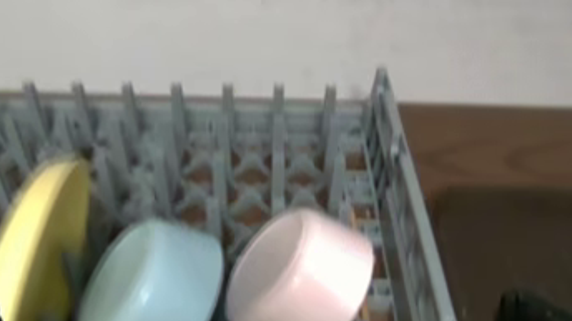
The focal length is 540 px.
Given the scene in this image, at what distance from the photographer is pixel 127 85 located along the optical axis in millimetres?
598

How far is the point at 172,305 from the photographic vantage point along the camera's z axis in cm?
34.0

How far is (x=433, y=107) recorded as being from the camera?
0.685 meters

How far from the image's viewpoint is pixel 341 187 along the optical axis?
0.521 meters

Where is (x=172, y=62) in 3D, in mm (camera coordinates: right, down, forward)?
(-142, -122, 657)

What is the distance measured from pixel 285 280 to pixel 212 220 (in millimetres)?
170

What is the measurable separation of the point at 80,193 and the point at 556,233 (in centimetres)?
43.5

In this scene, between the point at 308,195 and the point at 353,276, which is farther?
the point at 308,195

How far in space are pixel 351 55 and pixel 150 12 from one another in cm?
24.4

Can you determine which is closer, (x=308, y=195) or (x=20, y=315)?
(x=20, y=315)

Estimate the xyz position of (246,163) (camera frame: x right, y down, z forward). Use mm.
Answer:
(-43, 3, 574)

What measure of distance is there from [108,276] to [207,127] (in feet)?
0.877

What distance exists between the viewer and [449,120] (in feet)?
2.185

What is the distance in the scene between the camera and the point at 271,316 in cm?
34.9

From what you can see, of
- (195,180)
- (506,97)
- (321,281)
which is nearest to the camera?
(321,281)

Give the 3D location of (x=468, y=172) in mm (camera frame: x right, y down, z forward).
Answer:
(193, 11, 601)

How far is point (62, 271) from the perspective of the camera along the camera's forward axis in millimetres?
394

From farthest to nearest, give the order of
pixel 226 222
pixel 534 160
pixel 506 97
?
pixel 506 97, pixel 534 160, pixel 226 222

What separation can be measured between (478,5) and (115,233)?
1.497ft

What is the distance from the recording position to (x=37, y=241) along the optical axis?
10.81 inches

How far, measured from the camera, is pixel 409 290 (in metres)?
0.419

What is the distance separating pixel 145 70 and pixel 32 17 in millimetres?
149
